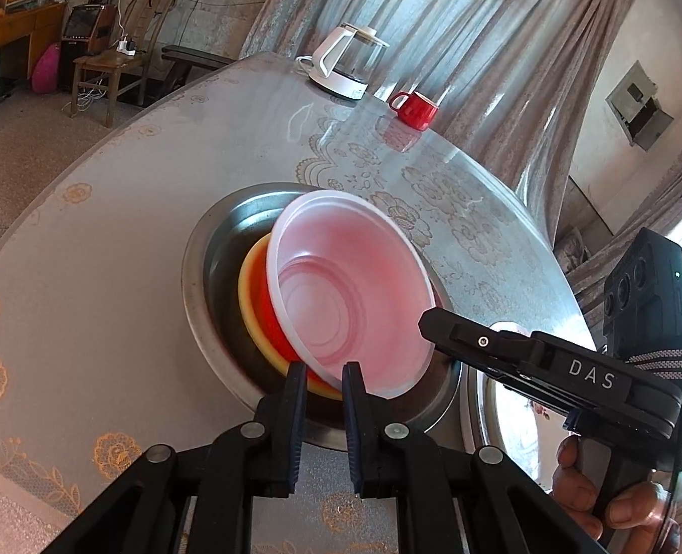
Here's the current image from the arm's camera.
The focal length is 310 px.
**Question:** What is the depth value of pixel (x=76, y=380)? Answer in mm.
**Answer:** 112 millimeters.

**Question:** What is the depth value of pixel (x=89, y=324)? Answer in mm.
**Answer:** 132 millimeters.

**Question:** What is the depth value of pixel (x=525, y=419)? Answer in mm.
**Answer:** 244 millimeters.

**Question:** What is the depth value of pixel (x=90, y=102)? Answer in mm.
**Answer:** 1324 millimeters.

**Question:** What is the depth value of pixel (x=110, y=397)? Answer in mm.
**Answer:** 118 millimeters.

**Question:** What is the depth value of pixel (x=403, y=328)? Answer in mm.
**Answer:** 194 millimeters.

